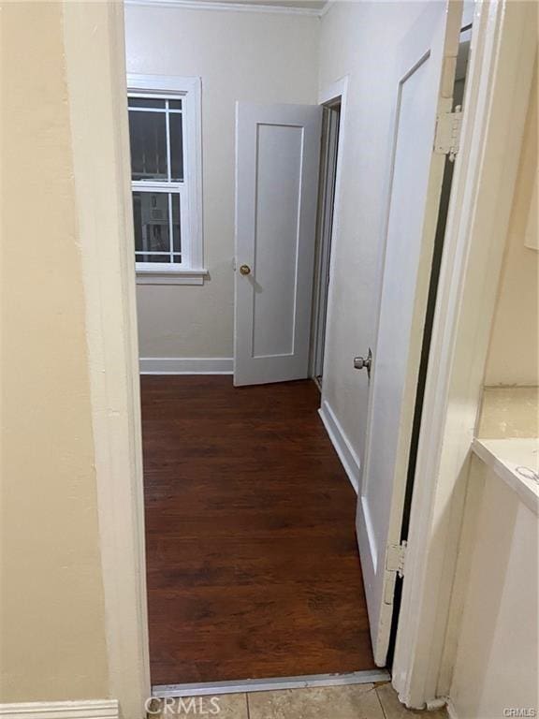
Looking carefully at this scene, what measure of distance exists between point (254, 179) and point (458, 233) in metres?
2.59

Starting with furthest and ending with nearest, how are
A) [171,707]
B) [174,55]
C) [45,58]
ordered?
1. [174,55]
2. [171,707]
3. [45,58]

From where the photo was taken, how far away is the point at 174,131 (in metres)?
3.71

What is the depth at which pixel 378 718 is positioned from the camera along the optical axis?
1.44m

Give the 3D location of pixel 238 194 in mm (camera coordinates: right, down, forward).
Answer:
(-214, -1125, 3498)

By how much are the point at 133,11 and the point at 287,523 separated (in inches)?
132

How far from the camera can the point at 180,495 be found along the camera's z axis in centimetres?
249

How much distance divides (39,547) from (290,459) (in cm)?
178

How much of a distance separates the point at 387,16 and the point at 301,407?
229cm

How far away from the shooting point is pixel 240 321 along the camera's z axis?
3754 mm

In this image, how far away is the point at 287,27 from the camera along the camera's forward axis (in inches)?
138

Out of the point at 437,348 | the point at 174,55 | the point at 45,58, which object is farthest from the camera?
the point at 174,55

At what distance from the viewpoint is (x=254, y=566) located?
2.03 meters

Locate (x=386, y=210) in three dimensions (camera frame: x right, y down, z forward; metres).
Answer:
(0.39, -0.50, 1.72)

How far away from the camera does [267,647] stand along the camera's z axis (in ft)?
5.49

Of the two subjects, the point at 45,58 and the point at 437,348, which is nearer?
the point at 45,58

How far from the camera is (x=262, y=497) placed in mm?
2500

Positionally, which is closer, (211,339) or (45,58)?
(45,58)

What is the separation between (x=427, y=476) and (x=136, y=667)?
0.91m

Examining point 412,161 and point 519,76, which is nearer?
point 519,76

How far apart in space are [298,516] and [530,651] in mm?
1361

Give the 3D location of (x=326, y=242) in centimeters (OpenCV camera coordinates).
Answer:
(43, -88, 388)

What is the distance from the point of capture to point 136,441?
1213 millimetres
